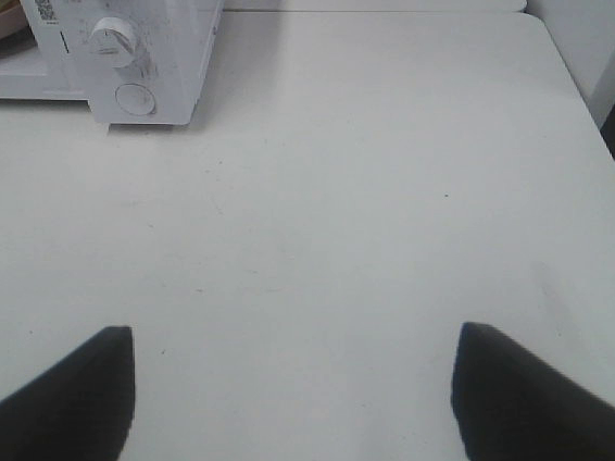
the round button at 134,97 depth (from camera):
19.7 in
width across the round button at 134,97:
1.4 in
